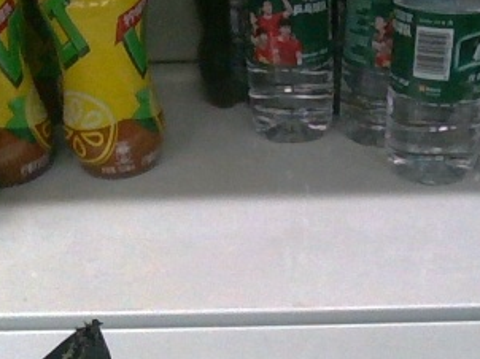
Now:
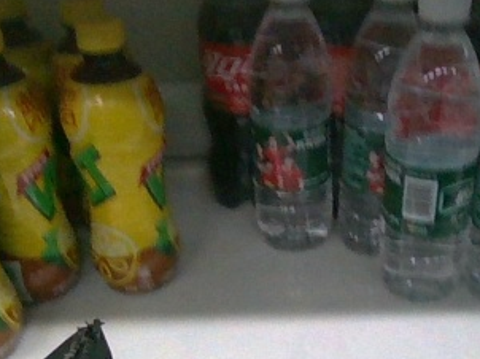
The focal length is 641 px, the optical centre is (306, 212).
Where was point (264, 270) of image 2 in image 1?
[258, 159]
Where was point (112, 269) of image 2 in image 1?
[86, 144]
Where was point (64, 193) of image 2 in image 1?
[33, 59]
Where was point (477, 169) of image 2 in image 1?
out of view
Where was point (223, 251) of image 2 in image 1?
[213, 143]
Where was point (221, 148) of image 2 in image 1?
[212, 34]
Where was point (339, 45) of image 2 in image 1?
out of view
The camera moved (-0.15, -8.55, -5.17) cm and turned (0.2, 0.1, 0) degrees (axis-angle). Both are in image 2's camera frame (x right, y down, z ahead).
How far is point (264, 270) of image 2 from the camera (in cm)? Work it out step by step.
Same point in image 1: (258, 159)
Lens distortion: small
Corrected for the turn = (258, 159) rotated by (-0.2, -0.1, 0) degrees = (257, 161)
Disparity in y = 161 - 270 = -109 px
Pixels from centre = 161 - 212 = -51 px
Depth = (focal length * move down - pixels from centre * move ahead) / disparity = (641 * (-8.55) - (-51) * (-5.17)) / (-109) = (-5480.55 - 263.67) / (-109) = -5744.22 / (-109) = 52.7 cm
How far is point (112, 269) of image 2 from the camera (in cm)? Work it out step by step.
Same point in image 1: (86, 144)
Lens distortion: small
Corrected for the turn = (86, 144) rotated by (-0.2, -0.1, 0) degrees = (85, 146)
Disparity in y = 146 - 269 = -123 px
Pixels from centre = 146 - 212 = -66 px
Depth = (focal length * move down - pixels from centre * move ahead) / disparity = (641 * (-8.55) - (-66) * (-5.17)) / (-123) = (-5480.55 - 341.22) / (-123) = -5821.77 / (-123) = 47.3 cm
